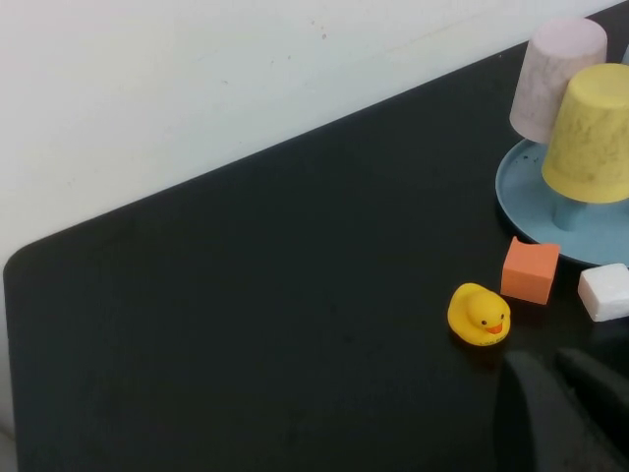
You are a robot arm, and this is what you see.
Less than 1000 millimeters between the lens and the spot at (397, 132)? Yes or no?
Yes.

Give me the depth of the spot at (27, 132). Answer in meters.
Approximately 0.570 meters.

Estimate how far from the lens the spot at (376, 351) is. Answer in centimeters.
The spot at (376, 351) sits about 48.3 centimeters away.

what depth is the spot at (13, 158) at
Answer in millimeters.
The spot at (13, 158) sits about 581 millimeters away.

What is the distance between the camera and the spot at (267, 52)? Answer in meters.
About 0.628 meters.

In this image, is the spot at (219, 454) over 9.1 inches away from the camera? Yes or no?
Yes.

